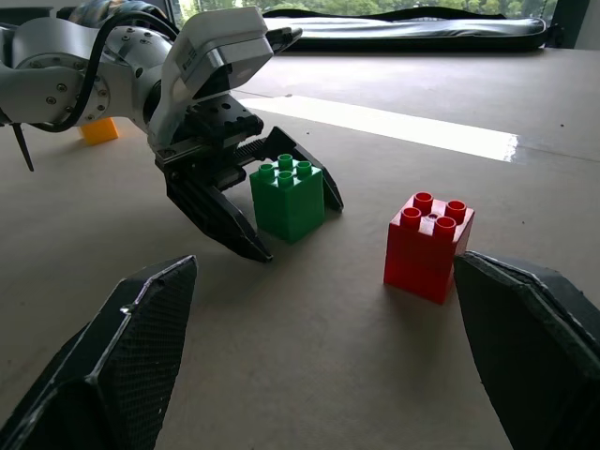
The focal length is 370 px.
<question>What's the camera depth reading for pixel (391, 375)? A rough figure will do. Spell it out.</question>
<answer>Sixteen centimetres</answer>
<question>Has pixel (126, 351) got more than 3 centimetres of space between it and the camera? Write 1 for yes and 0 for no.</question>
<answer>1</answer>
<question>At what distance from the camera does pixel (185, 122) appear? A rough figure will do. Spell it out.</question>
<answer>Twenty-three centimetres</answer>
<question>If you stretched a string from pixel (391, 375) straight to pixel (185, 122), how long would it be? A rough figure will do. Spell it out.</question>
<answer>Nineteen centimetres</answer>
<question>I'm checking: pixel (15, 80) further than 9.9 centimetres from the camera? Write 1 for yes and 0 for no.</question>
<answer>1</answer>
